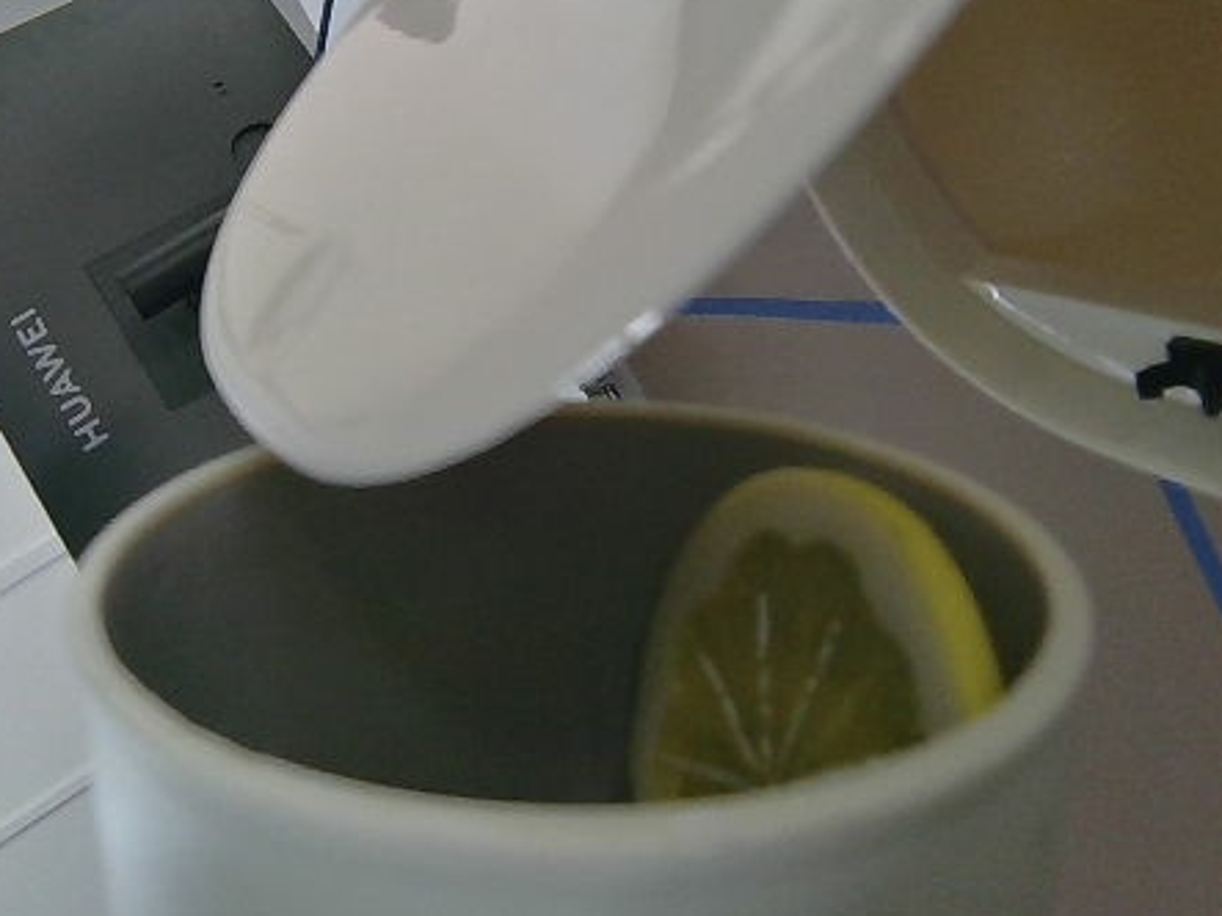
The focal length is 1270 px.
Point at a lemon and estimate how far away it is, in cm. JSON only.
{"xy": [817, 635], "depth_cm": 11.6}
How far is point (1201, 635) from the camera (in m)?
0.424
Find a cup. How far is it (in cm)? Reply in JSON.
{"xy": [357, 696], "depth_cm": 13.8}
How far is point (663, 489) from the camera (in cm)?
14.0
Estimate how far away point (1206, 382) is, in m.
0.176
